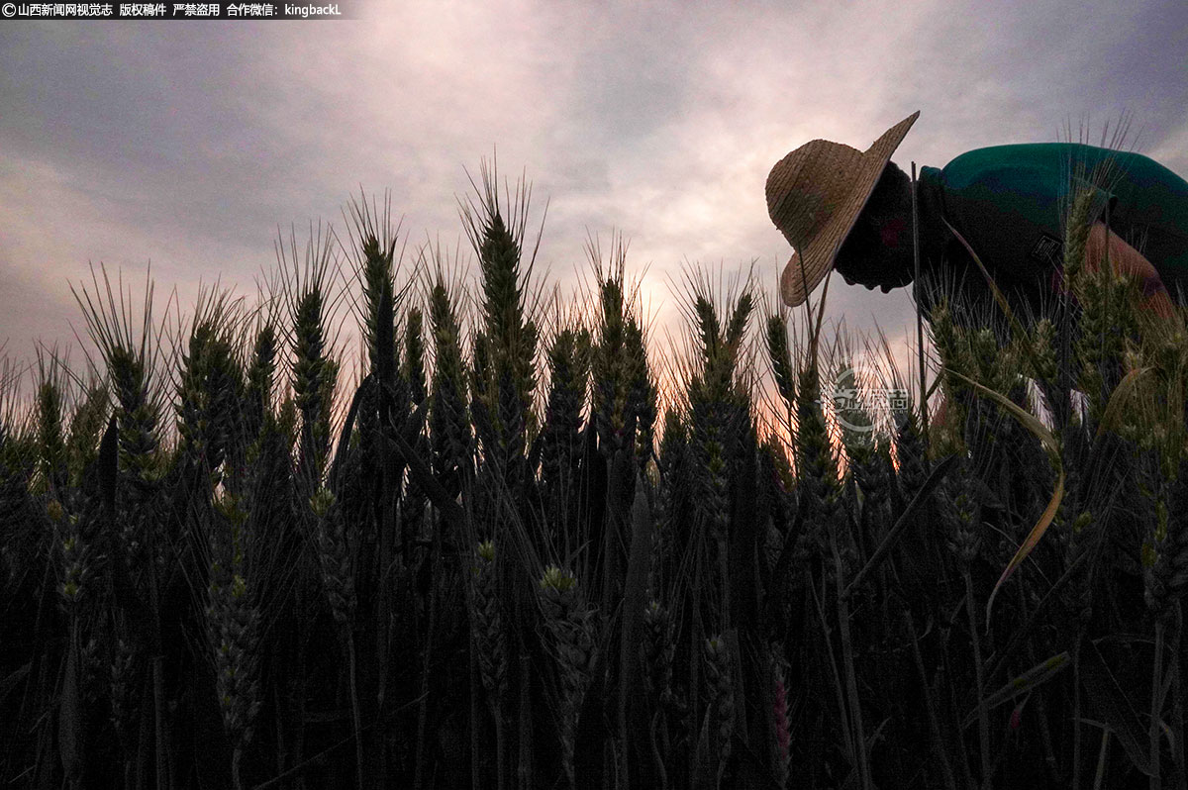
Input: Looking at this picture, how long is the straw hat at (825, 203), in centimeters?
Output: 34.0 cm
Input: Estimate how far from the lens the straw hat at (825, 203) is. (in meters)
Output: 1.262 m
